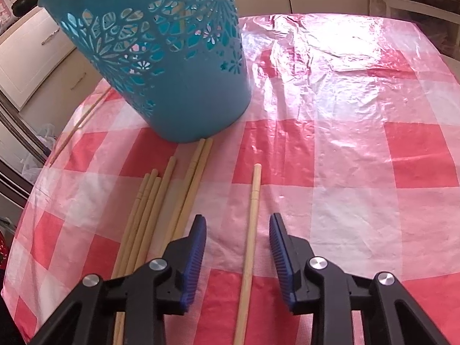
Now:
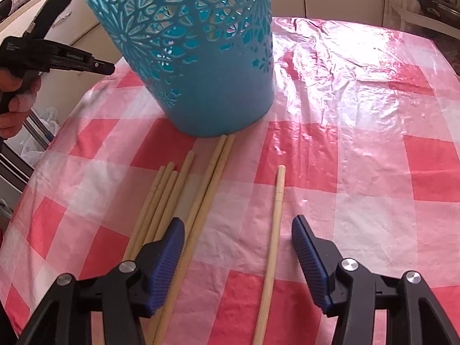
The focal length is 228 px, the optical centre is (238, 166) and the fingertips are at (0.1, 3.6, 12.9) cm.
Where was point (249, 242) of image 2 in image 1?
[228, 240]
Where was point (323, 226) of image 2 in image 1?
[300, 221]
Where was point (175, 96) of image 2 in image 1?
[151, 107]
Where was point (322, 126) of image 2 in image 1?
[298, 121]
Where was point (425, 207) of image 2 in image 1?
[408, 195]
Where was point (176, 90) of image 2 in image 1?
[151, 101]
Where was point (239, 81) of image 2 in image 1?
[210, 86]
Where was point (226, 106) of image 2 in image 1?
[200, 111]
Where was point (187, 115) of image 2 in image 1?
[165, 123]
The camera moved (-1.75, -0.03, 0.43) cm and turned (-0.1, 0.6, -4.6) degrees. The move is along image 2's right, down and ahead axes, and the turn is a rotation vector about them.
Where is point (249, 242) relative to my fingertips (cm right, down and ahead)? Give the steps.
Match in image 1: (228, 240)
Lens distortion: small
Corrected for the turn = (228, 240) rotated by (0.1, -0.6, 4.6) degrees = (220, 238)
Disparity in x = 220 - 249 = -29 px
Pixels from centre = 220 - 238 = -18 px
Depth = (focal length · move right - pixels from centre · move ahead) / disparity = (228 · (-1.75) - (-18) · 0.43) / (-29) = (-399 - (-7.74)) / (-29) = -391.26 / (-29) = 13.5 cm
Right of the camera ≈ 0.7 cm
Down from the camera ≈ 4.7 cm
Offset = (right, down, depth) - fingertips = (0.7, 4.7, 13.5) - (0.1, 3.6, 12.9) = (0.6, 1.1, 0.6) cm
Between the fingers? maybe
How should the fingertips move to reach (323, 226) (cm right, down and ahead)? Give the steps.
Match in image 1: (300, 221)
Lens distortion: too large to triangulate
Estimated depth ≈ 12.3 cm
Right of the camera ≈ 4.9 cm
Down from the camera ≈ 3.5 cm
Offset = (right, down, depth) - fingertips = (4.9, 3.5, 12.3) - (0.1, 3.6, 12.9) = (4.8, -0.1, -0.6) cm
Between the fingers? maybe
